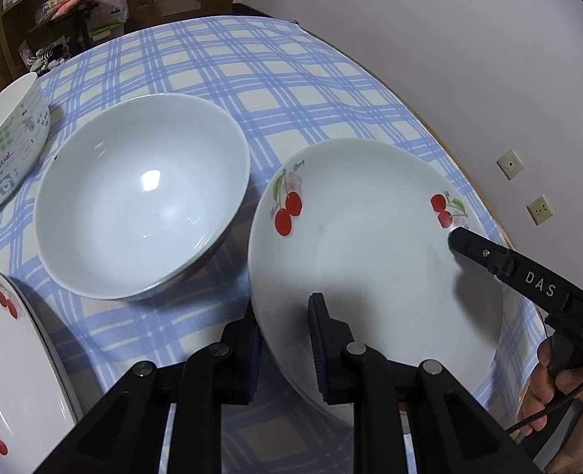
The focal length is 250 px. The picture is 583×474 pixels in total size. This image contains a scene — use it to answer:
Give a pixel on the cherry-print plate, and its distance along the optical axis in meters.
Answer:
(371, 256), 0.155 meters

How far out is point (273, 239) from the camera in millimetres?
124

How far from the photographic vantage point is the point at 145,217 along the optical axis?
0.133 m

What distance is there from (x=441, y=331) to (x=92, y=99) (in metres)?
0.368

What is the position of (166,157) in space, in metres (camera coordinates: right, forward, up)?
(-0.074, 0.130, 0.047)

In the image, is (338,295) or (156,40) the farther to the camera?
(156,40)

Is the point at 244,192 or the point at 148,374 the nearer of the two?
the point at 148,374

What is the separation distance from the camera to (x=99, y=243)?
0.368ft

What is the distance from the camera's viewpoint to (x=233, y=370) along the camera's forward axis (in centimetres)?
7.2

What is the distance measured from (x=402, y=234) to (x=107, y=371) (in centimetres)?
21.0

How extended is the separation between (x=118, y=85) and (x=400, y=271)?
0.307 meters

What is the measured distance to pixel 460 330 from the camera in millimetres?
137

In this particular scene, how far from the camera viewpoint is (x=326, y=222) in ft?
0.512

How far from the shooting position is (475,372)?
0.113 metres

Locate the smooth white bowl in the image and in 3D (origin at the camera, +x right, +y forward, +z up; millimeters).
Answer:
(139,199), at (-95, 135, 23)

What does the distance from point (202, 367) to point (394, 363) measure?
63 millimetres

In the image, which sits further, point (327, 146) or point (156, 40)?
point (156, 40)

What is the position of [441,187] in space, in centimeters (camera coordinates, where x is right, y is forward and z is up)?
(12.0, 17.4, 4.0)

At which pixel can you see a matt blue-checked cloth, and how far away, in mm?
(249, 93), 191 mm

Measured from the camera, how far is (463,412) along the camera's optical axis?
4.6cm
